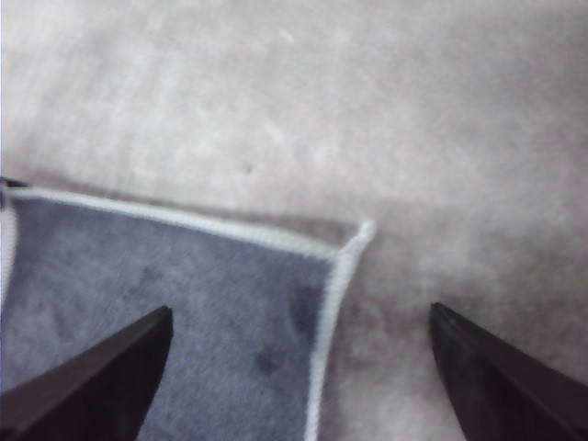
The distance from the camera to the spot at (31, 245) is 27.6 cm.
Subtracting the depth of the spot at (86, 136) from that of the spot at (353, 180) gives -11.9 cm.
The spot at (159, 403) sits 17.7 cm from the camera.
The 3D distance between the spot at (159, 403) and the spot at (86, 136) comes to 18.1 cm.
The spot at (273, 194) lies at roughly 17.2 cm from the camera.
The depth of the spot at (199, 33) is 23.0 cm.
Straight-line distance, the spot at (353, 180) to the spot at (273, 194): 3.6 cm.
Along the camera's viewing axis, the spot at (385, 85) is 15.5 cm out.
